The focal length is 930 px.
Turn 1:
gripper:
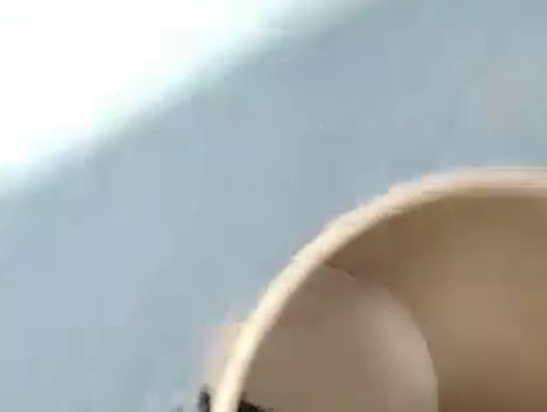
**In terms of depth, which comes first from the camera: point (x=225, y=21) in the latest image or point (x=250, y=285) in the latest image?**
Point (x=250, y=285) in the latest image.

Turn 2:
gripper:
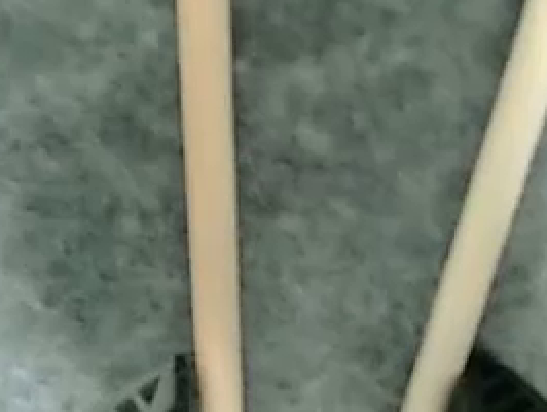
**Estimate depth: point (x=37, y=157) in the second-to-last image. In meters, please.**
Depth: 0.543 m.

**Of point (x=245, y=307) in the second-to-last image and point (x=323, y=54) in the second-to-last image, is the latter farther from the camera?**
yes

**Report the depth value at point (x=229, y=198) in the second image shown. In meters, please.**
Maybe 0.108 m.

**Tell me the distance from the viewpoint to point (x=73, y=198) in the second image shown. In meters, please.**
I'd estimate 0.111 m.

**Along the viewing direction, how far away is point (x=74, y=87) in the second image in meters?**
0.107 m.

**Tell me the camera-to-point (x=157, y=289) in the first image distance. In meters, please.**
Close to 0.466 m.

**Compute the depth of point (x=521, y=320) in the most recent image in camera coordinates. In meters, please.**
Point (x=521, y=320) in the most recent image sits about 0.114 m away.

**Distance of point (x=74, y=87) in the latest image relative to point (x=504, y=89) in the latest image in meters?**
Approximately 0.048 m.

